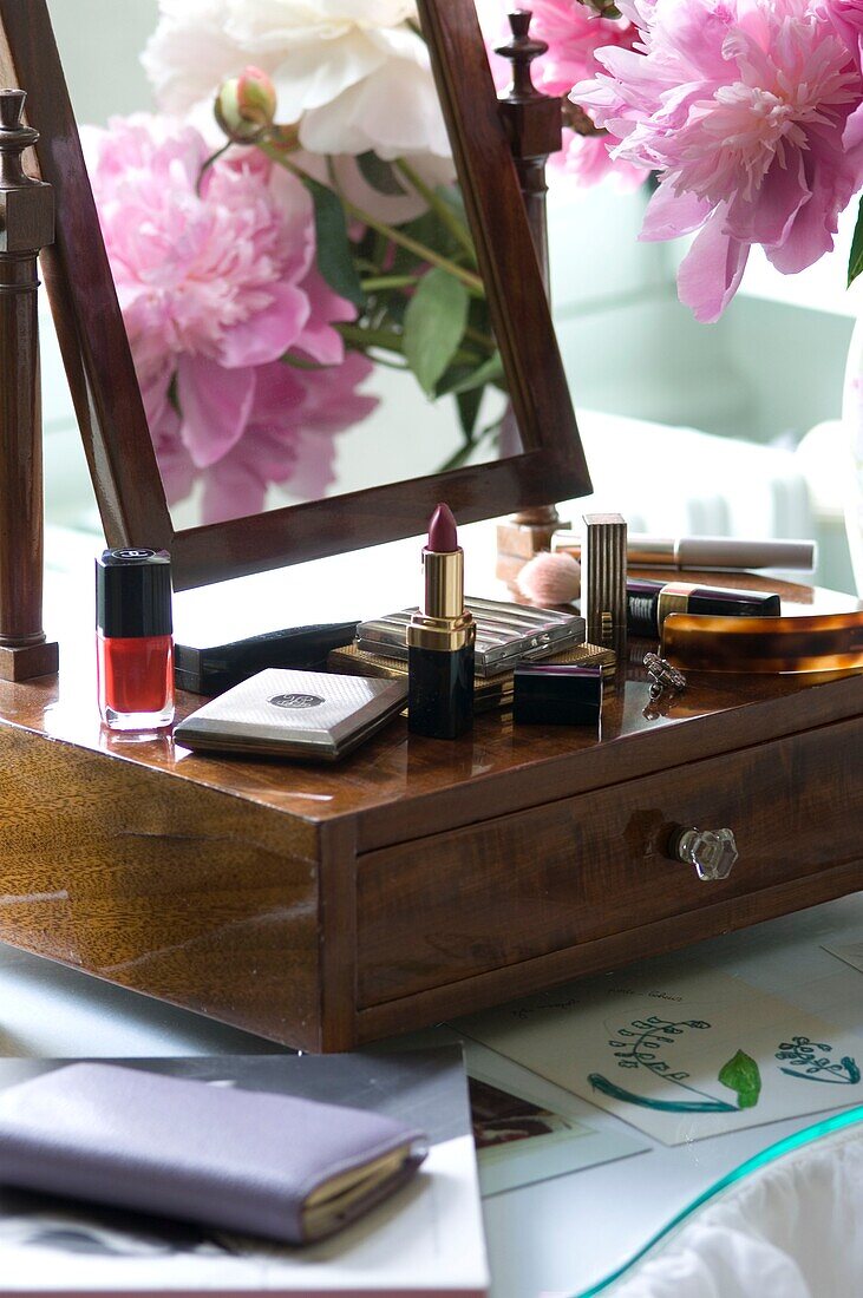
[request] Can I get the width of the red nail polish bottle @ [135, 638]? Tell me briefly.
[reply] I'd estimate 2.5 cm.
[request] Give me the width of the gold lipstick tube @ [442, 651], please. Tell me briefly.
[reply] About 2.2 cm across.
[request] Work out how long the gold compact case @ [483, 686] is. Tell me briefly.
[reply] Roughly 10.0 cm.
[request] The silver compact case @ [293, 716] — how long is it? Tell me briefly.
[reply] close to 7.6 cm
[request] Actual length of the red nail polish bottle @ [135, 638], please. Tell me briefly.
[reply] close to 6.0 cm
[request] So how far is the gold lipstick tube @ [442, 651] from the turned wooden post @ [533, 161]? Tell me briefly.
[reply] Roughly 30.0 cm.
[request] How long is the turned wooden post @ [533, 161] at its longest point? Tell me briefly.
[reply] That's around 23.2 cm.
